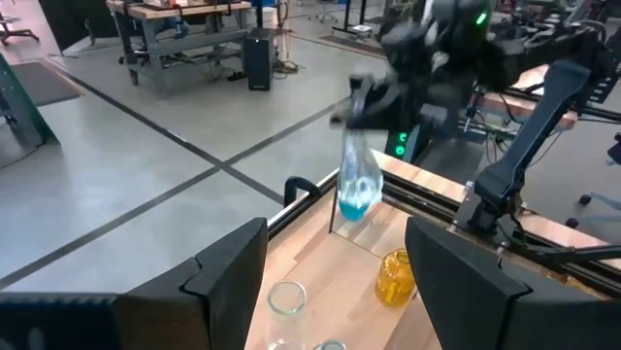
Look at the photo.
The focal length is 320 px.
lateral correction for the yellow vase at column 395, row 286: Right.
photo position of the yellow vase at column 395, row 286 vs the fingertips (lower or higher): Lower.
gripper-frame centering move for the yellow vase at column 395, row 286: 4.8 inches right and 11.0 inches down.
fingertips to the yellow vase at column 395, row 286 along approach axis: 12.5 inches.
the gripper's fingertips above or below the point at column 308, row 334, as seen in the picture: Above.
